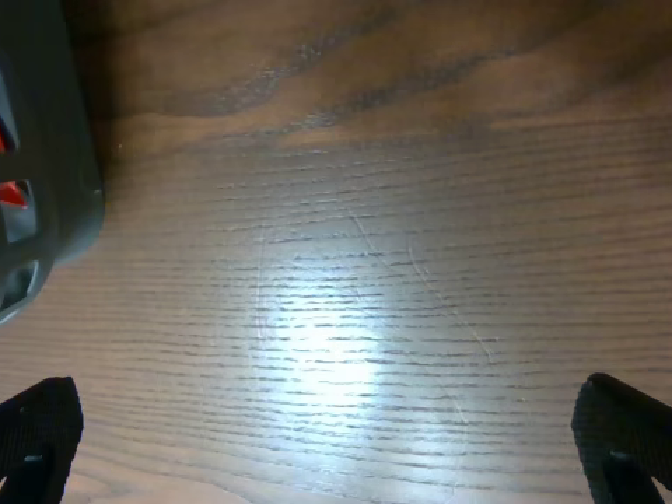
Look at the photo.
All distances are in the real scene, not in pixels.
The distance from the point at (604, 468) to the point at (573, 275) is 9.3 cm.
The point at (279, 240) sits 18.5 cm from the camera.
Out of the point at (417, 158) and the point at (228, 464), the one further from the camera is the point at (228, 464).
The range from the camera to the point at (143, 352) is 22.2 cm.
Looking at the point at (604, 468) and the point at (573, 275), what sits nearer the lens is the point at (604, 468).
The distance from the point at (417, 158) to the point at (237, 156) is 7.1 cm.
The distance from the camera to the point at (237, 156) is 17.9 cm.
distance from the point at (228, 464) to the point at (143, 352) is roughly 7.1 cm
